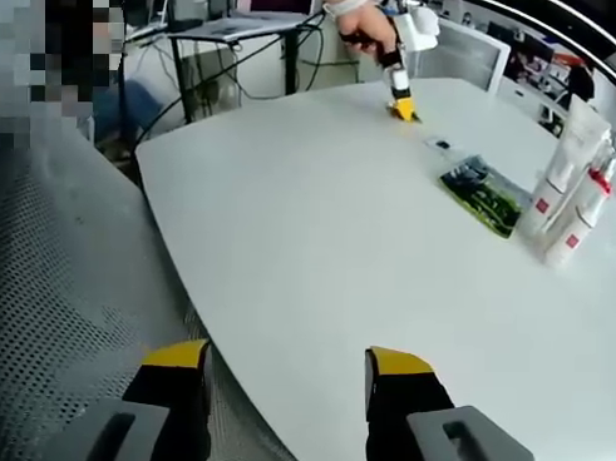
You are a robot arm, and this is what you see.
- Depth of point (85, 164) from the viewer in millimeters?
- 167 mm
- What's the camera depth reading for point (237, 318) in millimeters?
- 177 mm
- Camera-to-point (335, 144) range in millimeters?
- 339 mm
